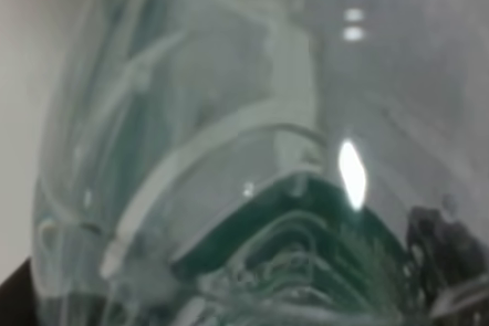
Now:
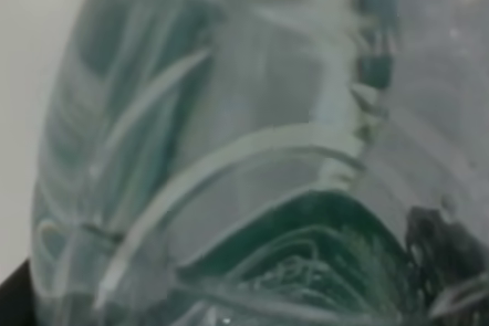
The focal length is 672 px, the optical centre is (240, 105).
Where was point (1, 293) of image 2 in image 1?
on the gripper
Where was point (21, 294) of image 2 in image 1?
on the gripper
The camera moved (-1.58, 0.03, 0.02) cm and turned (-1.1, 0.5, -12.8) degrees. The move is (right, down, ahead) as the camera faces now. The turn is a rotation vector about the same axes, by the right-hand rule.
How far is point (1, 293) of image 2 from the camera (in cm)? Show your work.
In image 1: it moves with the camera, so can't triangulate
Estimated depth ≈ 9.4 cm
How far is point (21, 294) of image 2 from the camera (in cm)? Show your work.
In image 1: it moves with the camera, so can't triangulate
Estimated depth ≈ 10.0 cm
